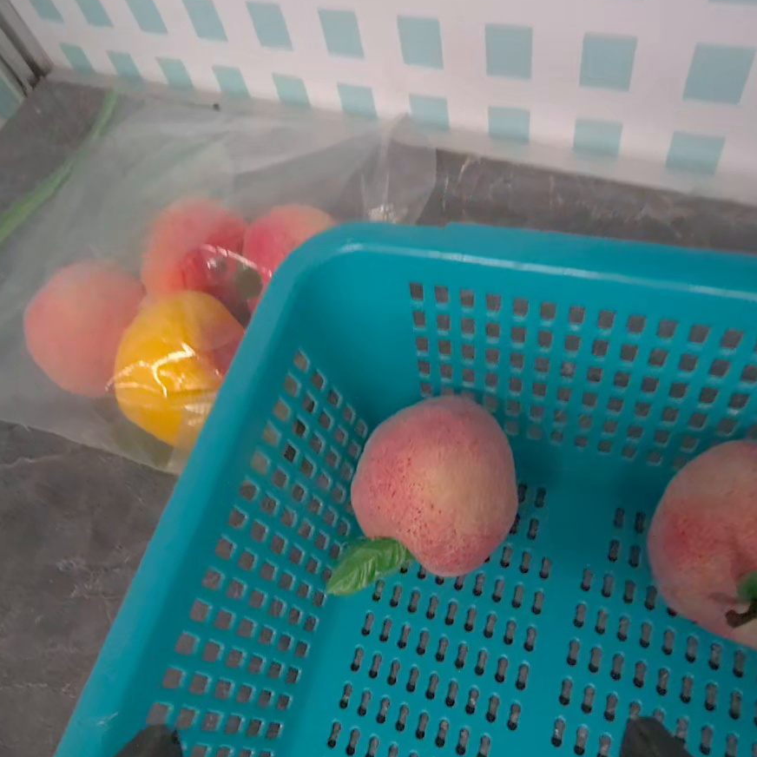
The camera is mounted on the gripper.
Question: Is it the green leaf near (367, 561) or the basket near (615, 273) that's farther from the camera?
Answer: green leaf

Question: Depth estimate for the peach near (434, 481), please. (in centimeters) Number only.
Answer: 22.5

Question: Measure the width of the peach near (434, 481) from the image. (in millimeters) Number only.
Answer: 69

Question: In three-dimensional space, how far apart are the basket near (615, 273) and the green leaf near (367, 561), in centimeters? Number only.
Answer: 15.0

